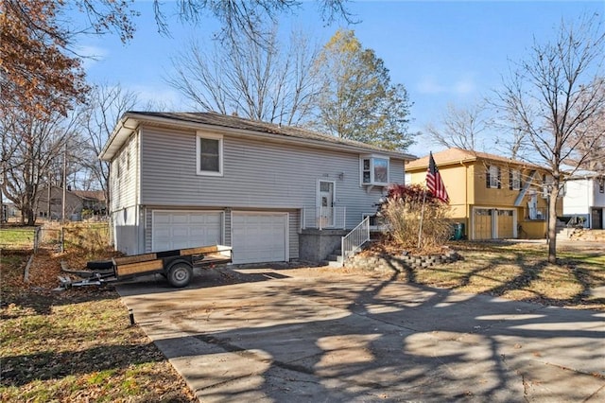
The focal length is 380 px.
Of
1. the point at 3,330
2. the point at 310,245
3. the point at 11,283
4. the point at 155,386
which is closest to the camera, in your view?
the point at 155,386

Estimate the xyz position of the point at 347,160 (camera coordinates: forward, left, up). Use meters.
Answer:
(16.66, -1.96, 1.79)

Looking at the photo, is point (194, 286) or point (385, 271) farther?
point (385, 271)

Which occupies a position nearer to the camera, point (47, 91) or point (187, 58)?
point (47, 91)

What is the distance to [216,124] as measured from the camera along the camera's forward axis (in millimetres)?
13273

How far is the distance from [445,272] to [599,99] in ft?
21.2

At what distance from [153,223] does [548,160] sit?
40.9 feet

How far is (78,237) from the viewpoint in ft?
53.3

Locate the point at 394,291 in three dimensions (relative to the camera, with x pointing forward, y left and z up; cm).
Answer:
(928, -224, -219)

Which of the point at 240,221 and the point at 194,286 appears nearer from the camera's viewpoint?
the point at 194,286

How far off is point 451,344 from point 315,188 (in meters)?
10.9

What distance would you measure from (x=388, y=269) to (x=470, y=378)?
817 centimetres

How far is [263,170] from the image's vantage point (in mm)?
14273

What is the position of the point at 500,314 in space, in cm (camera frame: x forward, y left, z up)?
(698, -361, -206)

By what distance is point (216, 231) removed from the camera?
1352cm

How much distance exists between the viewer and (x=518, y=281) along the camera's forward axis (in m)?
9.72

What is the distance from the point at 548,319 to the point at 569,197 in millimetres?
34117

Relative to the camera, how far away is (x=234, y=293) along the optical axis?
29.2 feet

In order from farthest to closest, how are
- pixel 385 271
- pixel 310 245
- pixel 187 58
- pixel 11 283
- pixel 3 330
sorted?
pixel 187 58, pixel 310 245, pixel 385 271, pixel 11 283, pixel 3 330

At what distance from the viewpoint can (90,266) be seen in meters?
9.98

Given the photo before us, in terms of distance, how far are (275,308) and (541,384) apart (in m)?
4.58

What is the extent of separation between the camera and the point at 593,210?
113ft

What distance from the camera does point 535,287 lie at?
9242 millimetres
